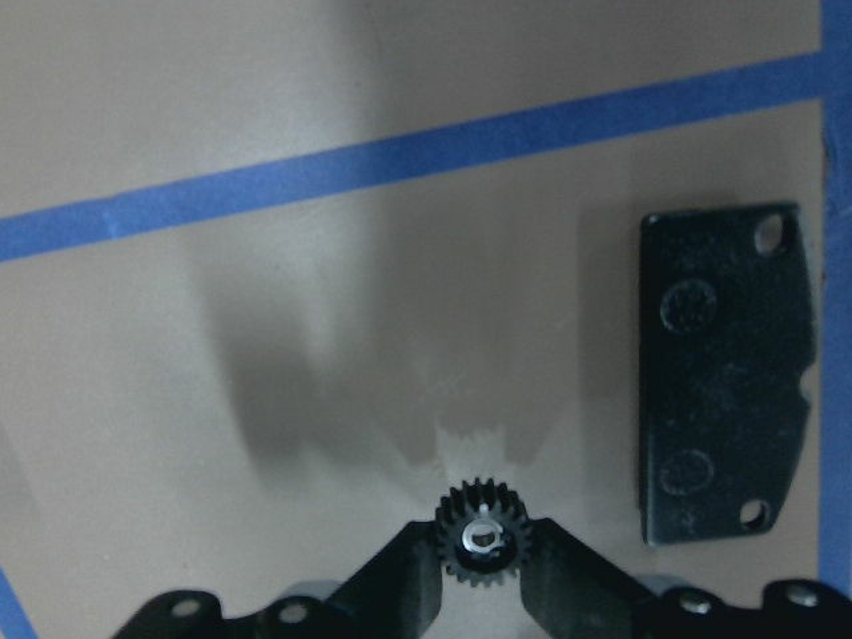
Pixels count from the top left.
Quick one: in the hand's frame, is the small black bearing gear seen at column 481, row 519 up or down from the tool line, and how far? up by 15 mm
